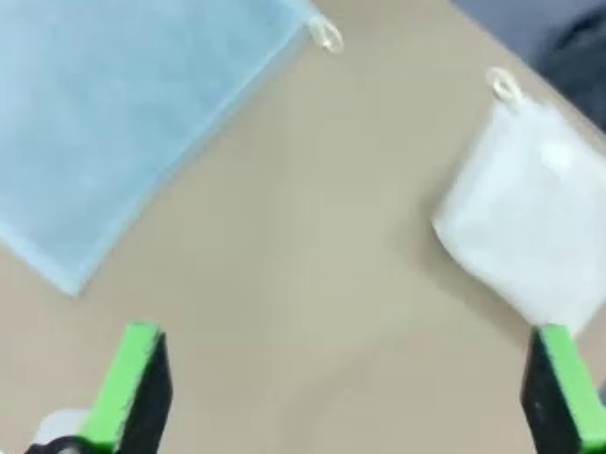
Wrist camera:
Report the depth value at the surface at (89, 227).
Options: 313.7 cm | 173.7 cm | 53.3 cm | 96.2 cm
53.3 cm

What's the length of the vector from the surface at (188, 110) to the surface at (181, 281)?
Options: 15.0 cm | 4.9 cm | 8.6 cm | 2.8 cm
15.0 cm

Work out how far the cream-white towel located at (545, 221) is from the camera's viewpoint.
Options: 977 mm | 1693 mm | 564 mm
564 mm

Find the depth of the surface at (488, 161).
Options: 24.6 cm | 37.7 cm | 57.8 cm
57.8 cm

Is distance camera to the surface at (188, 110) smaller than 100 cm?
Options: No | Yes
Yes

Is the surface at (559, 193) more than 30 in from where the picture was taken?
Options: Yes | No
No

